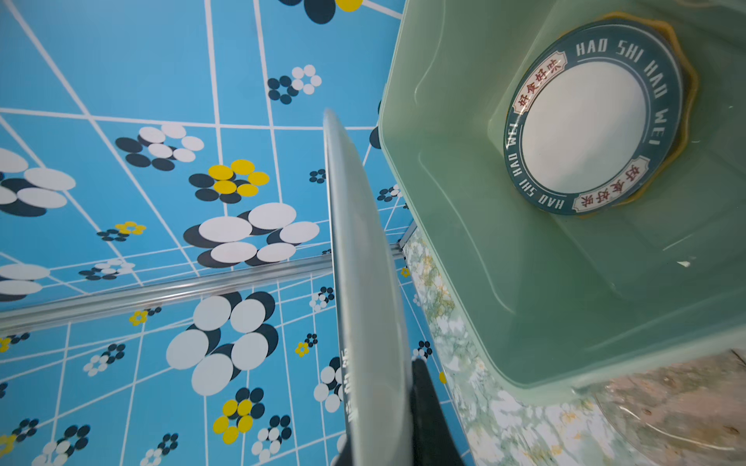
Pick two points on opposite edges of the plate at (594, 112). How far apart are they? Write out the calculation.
Physical span ≈ 17.7 cm
Edges: (529, 69), (658, 165)
Span in the image = √((658 - 529)² + (165 - 69)²) = 161 px
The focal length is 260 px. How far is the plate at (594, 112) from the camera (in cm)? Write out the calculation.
Depth = focal length · physical span / span in the image = 260 · 17.7 / 161 = 28.6 cm
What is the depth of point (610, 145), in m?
0.272
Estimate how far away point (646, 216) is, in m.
0.268
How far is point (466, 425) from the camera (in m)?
0.608
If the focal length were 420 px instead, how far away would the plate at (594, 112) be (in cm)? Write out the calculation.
Depth = focal length · physical span / span in the image = 420 · 17.7 / 161 = 46.2 cm
